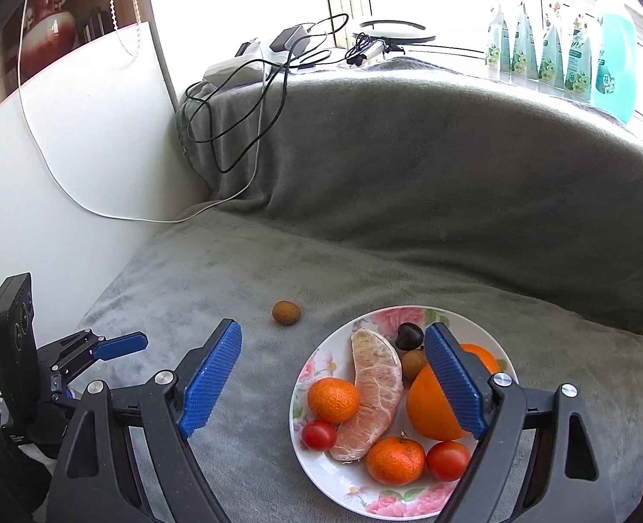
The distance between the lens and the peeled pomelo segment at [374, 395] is 18.0 centimetres.
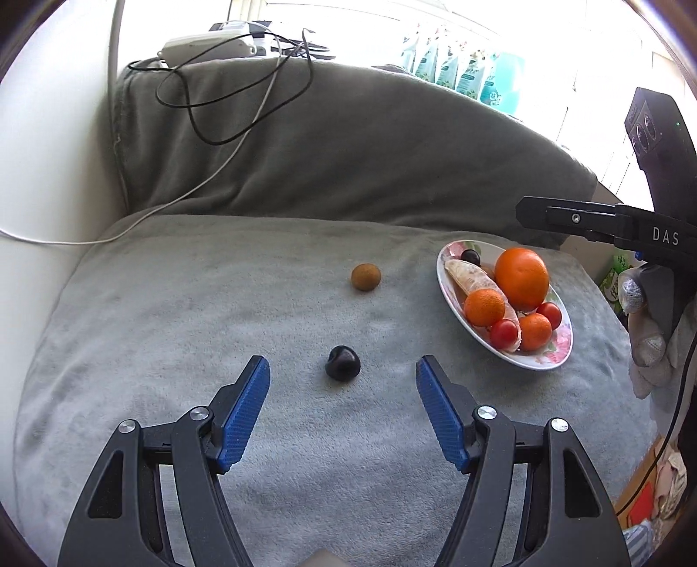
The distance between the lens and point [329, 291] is 24.0 centimetres.
